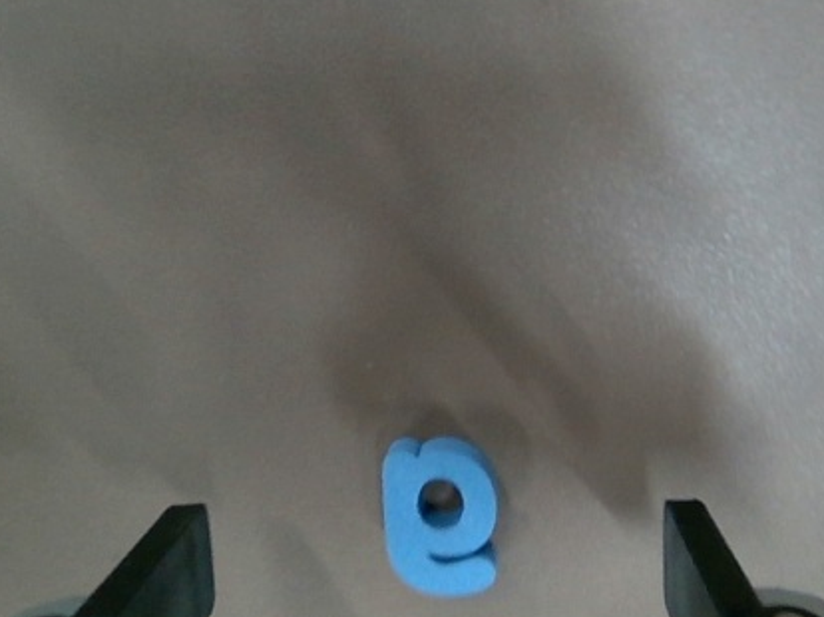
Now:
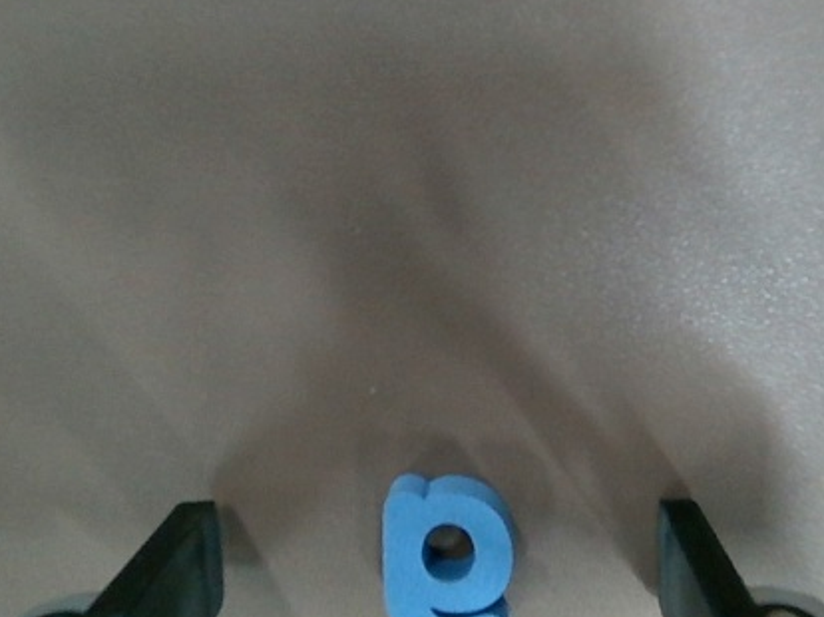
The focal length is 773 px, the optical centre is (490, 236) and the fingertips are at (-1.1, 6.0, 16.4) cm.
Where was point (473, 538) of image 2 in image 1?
[462, 491]
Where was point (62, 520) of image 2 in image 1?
[89, 463]
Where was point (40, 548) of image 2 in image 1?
[64, 490]
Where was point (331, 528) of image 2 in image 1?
[336, 484]
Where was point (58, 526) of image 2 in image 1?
[85, 468]
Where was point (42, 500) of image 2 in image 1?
[70, 445]
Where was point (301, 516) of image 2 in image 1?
[310, 476]
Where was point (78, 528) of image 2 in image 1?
[103, 474]
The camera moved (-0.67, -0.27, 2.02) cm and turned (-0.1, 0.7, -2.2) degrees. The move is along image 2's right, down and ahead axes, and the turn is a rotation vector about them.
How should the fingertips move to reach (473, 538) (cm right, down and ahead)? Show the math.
Match in image 1: (462, 491)
Lens distortion: small
Without the rotation = (462, 491) rotated by (0.1, -0.7, 2.2) degrees = (443, 488)
Disparity in y = 488 - 538 = -50 px
Pixels from centre = 488 - 236 = 252 px
Depth = (focal length * move down - pixels from centre * move ahead) / disparity = (773 * (-0.27) - 252 * 2.02) / (-50) = (-208.71 - 509.04) / (-50) = -717.75 / (-50) = 14.4 cm
Right of the camera = (x - centre x) * depth / focal length = (473 - 490) * 14.4 / 773 = -0.3 cm
Down from the camera = (y - centre y) * depth / focal length = (538 - 236) * 14.4 / 773 = 5.6 cm
From the fingertips = (right, down, depth) - fingertips = (-0.3, 5.6, 14.4) - (-1.1, 6.0, 16.4) = (0.8, -0.4, -2.0) cm
Is that point where the fingertips would close? yes
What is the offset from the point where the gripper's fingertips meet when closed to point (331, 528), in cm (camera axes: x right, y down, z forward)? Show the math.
Match in image 1: (336, 484)
Lens distortion: small
Without the rotation = (336, 484) rotated by (0.1, -0.7, 2.2) degrees = (317, 477)
Disparity in y = 477 - 528 = -51 px
Pixels from centre = 477 - 236 = 241 px
Depth = (focal length * move down - pixels from centre * move ahead) / disparity = (773 * (-0.27) - 241 * 2.02) / (-51) = (-208.71 - 486.82) / (-51) = -695.53 / (-51) = 13.6 cm
Right of the camera = (x - centre x) * depth / focal length = (331 - 490) * 13.6 / 773 = -2.8 cm
Down from the camera = (y - centre y) * depth / focal length = (528 - 236) * 13.6 / 773 = 5.1 cm
From the fingertips = (right, down, depth) - fingertips = (-2.8, 5.1, 13.6) - (-1.1, 6.0, 16.4) = (-1.7, -0.9, -2.8) cm
Is that point where the fingertips would close? maybe
